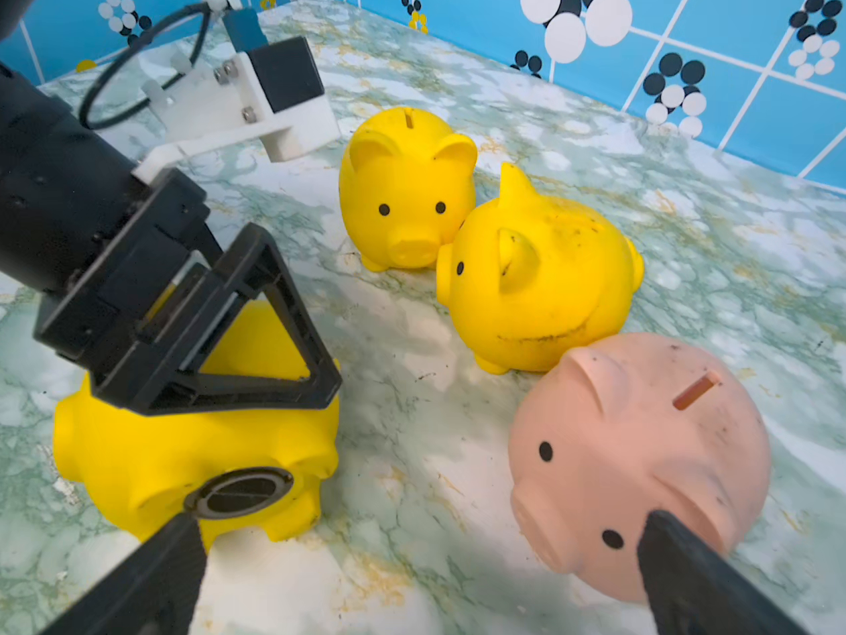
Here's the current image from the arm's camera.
[INFO] jaw tip to the pink bank seen at (x=640, y=443) distance: 11.7 cm
